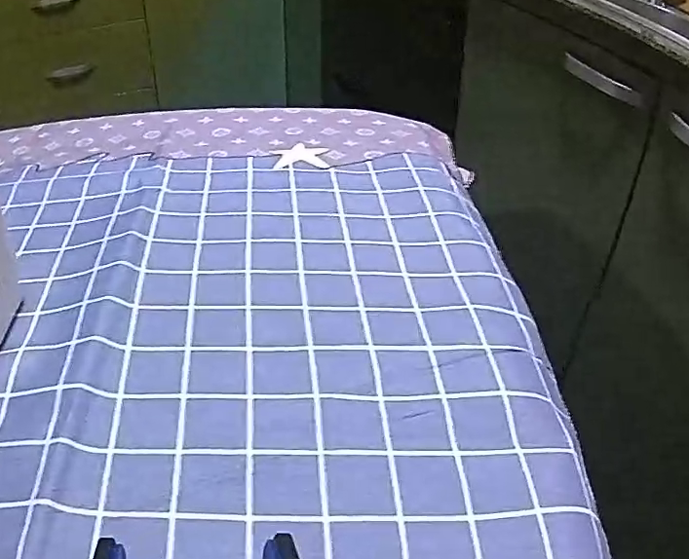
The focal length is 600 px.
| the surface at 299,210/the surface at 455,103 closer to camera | The surface at 299,210 |
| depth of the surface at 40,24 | 54.8 in |
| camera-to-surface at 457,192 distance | 15.0 in |
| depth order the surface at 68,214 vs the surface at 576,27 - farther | The surface at 576,27 |
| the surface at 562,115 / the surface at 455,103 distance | 10.9 in |
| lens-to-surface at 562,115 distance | 30.2 in |
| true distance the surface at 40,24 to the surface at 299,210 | 57.5 in |
